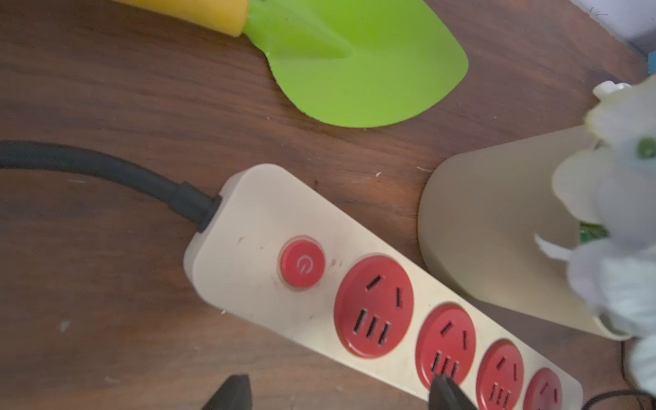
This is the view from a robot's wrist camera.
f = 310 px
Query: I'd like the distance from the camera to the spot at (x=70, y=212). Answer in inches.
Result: 4.2 in, roughly.
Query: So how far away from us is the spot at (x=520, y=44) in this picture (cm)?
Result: Somewhere near 25.0 cm.
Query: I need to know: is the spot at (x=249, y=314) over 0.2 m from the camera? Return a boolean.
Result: False
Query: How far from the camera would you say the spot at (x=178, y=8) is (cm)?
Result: 10.7 cm from the camera.
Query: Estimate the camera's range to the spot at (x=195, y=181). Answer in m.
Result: Estimated at 0.124 m.
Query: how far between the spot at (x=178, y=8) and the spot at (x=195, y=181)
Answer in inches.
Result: I'd say 2.3 in.
